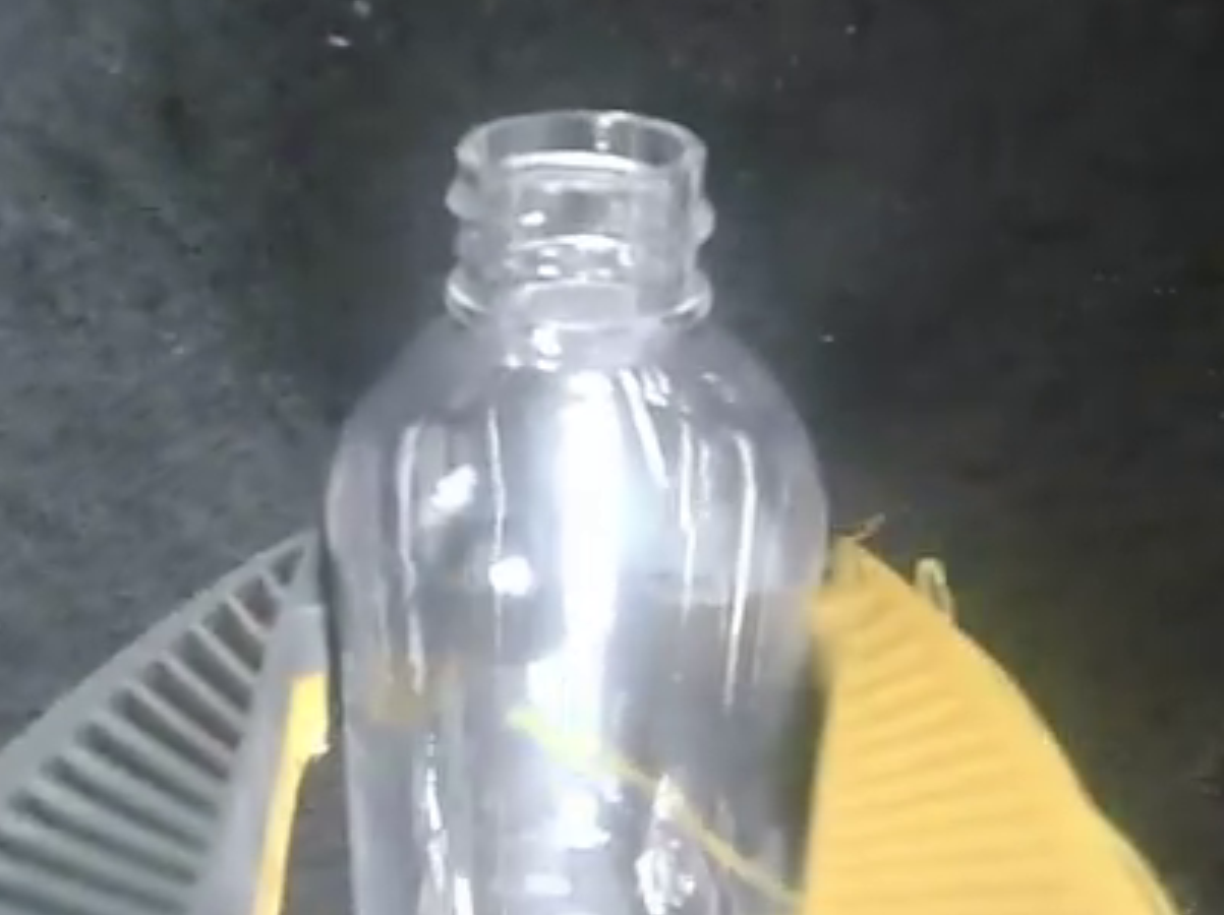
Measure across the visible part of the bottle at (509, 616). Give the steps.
True size ≈ 4.0 cm
Opposite edges: (334, 616), (804, 616)
Size in pixels = 804 - 334 = 470 px
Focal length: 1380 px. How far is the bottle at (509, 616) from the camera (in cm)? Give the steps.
Distance from the camera = focal length × true size / size in pixels = 1380 × 4.0 / 470 = 11.7 cm
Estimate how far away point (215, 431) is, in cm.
14.5
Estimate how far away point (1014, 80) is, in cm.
13.2
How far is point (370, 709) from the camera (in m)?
0.117
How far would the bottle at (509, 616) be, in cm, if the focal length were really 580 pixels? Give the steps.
Distance from the camera = focal length × true size / size in pixels = 580 × 4.0 / 470 = 4.9 cm
